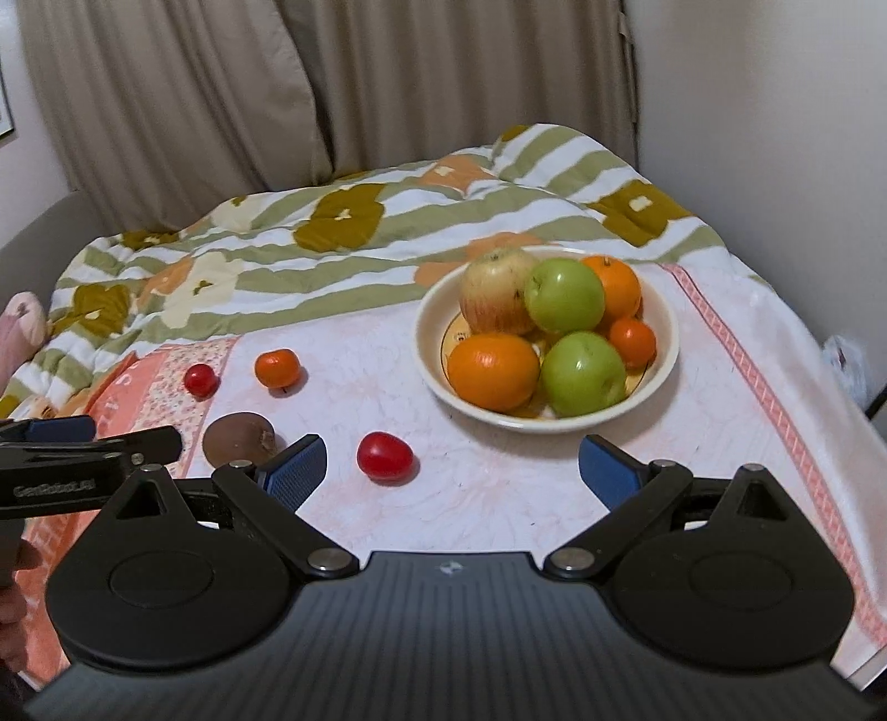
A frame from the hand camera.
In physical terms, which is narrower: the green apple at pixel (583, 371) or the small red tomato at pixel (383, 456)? the small red tomato
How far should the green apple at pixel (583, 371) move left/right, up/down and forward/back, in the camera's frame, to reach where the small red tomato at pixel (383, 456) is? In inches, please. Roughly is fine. left 5in, down 2in and forward 0in
